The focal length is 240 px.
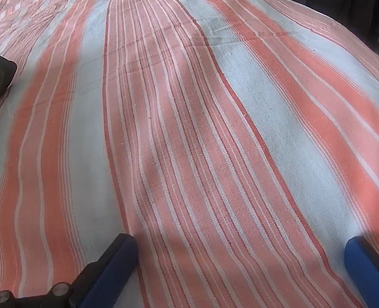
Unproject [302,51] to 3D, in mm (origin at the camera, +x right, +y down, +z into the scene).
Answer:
(88, -86, 174)

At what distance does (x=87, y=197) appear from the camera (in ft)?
0.372

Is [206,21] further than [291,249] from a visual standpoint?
Yes

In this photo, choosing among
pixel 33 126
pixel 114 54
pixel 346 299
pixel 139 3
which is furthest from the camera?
pixel 139 3

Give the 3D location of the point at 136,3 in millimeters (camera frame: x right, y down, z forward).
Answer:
(-80, -202, 285)

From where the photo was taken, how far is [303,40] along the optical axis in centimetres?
18.6

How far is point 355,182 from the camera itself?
0.335 feet

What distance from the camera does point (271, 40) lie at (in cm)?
18.5

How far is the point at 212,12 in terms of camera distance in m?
0.225

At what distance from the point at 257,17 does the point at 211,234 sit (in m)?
0.216

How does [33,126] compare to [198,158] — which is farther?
[33,126]

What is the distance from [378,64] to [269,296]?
8.69 inches

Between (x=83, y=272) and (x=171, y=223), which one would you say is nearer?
(x=83, y=272)

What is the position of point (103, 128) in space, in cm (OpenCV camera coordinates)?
(-5.2, -1.5, 14.1)

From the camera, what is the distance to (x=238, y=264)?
88mm

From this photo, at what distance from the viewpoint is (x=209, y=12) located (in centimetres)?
22.6

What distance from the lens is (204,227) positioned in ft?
0.327

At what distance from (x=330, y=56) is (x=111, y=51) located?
187mm

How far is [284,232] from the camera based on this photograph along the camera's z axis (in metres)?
0.094

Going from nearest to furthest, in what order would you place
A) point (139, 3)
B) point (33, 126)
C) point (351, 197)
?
point (351, 197)
point (33, 126)
point (139, 3)

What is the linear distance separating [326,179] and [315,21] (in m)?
0.212

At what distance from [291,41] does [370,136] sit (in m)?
0.112

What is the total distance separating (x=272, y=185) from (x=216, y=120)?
48mm
